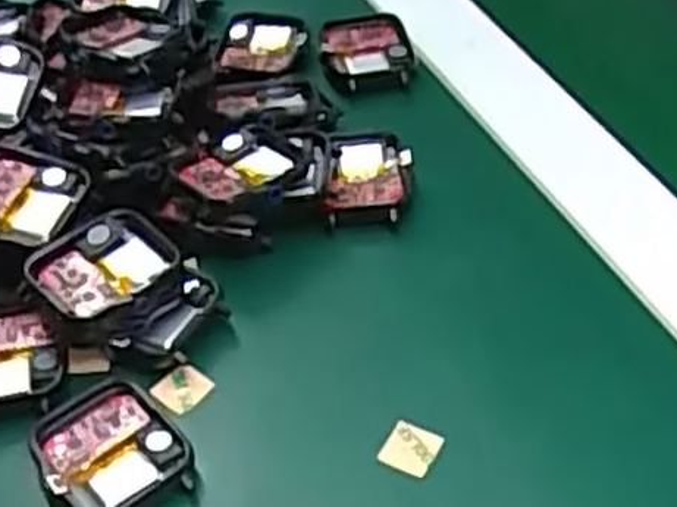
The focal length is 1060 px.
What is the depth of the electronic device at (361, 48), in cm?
45.2
